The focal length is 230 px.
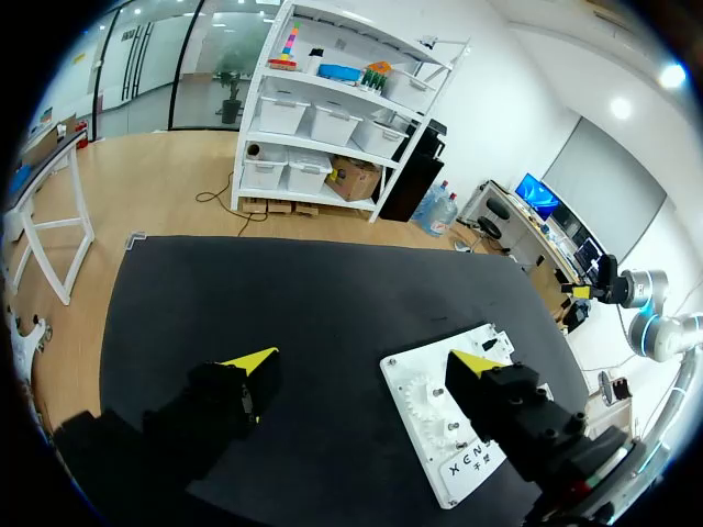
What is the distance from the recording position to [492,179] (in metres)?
2.357

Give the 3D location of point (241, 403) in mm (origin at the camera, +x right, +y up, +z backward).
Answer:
(-46, -51, -68)

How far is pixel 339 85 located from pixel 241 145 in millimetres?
667

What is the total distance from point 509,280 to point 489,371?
28.49 inches

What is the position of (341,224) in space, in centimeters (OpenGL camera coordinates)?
(-15.9, 32.9, -171.3)

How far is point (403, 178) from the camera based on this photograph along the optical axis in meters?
1.705

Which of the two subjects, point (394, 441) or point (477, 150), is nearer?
point (394, 441)

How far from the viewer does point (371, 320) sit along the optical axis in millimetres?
335

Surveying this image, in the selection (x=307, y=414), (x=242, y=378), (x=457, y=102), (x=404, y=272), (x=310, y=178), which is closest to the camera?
(x=242, y=378)

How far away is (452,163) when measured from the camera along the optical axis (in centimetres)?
210.7

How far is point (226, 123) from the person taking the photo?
2125 mm

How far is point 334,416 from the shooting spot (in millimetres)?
219

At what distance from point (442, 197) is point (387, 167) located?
641mm

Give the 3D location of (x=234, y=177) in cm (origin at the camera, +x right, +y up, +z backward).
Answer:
(-80.0, 57.1, -121.3)

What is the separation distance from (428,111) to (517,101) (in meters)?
1.451

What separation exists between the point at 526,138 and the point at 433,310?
9.487 ft

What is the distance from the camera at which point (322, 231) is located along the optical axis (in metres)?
1.572

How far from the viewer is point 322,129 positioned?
118.6 centimetres

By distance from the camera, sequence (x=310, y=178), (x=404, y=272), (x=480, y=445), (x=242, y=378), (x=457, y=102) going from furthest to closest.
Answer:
(x=457, y=102), (x=310, y=178), (x=404, y=272), (x=480, y=445), (x=242, y=378)

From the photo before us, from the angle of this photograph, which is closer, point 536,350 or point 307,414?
point 307,414

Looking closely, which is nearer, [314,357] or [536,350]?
[314,357]

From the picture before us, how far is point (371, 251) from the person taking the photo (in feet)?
1.472

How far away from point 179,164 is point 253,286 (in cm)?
204.7
